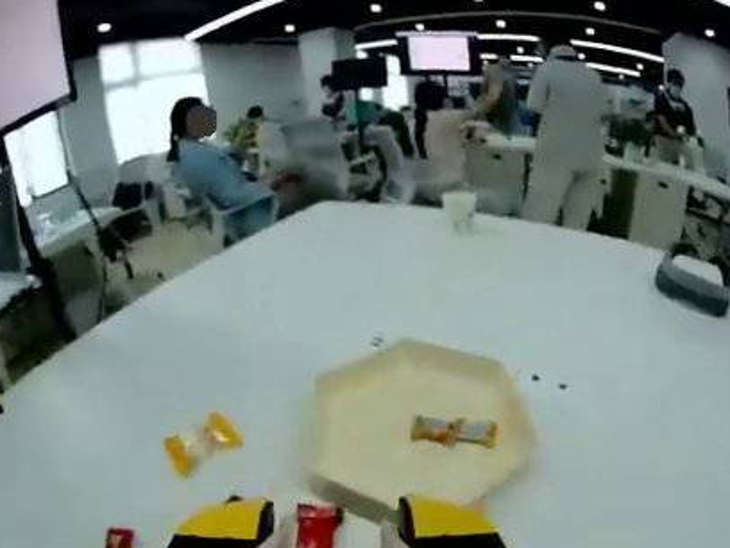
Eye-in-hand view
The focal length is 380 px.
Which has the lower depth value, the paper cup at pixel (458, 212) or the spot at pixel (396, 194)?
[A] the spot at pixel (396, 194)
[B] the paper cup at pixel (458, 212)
B
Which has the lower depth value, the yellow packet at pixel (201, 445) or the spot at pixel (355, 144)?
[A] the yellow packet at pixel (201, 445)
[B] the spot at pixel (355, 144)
A
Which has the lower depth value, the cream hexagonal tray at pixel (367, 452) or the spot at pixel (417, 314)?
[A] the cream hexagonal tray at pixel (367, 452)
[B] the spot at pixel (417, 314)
A
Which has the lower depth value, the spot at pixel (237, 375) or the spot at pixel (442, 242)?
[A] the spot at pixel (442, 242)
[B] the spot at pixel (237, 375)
B
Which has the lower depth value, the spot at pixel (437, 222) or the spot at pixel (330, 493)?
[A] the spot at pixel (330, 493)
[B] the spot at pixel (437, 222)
A
